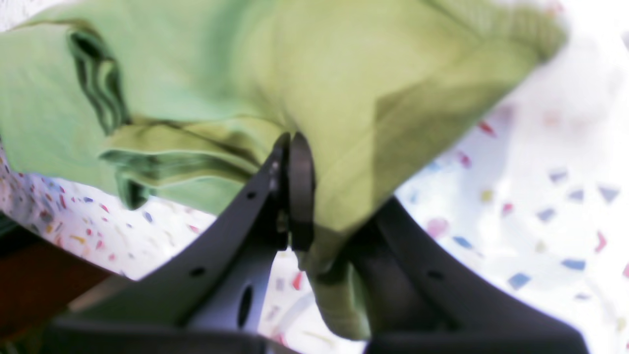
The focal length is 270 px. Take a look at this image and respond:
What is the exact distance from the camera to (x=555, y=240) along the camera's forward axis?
0.407 feet

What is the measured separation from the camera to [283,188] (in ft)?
0.297

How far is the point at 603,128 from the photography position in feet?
0.333

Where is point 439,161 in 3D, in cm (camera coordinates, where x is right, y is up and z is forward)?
(6.0, 0.8, 13.1)

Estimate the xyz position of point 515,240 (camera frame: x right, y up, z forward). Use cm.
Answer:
(9.8, -3.1, 13.1)

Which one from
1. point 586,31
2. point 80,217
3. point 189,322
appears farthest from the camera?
point 80,217

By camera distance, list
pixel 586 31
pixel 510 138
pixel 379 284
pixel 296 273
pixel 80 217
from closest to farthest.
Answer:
pixel 379 284, pixel 586 31, pixel 510 138, pixel 296 273, pixel 80 217

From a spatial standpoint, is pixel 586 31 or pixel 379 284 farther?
pixel 586 31

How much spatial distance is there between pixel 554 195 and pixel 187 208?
23.9 centimetres

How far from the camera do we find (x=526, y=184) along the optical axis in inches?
4.72

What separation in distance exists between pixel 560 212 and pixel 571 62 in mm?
63

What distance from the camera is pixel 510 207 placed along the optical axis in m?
0.126

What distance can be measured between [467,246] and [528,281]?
0.033 meters

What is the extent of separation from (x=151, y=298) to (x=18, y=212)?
0.509 metres

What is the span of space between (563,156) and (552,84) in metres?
0.030

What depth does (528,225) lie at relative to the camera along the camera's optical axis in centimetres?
12.6

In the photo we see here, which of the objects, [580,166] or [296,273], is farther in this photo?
[296,273]

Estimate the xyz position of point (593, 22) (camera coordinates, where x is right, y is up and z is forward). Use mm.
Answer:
(96, 53, 91)

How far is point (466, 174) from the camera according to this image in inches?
5.05

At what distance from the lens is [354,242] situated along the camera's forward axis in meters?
0.087

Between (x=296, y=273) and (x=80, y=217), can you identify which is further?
(x=80, y=217)

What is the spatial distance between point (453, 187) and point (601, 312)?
0.094 metres

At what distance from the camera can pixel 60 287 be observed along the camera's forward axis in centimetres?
74.1
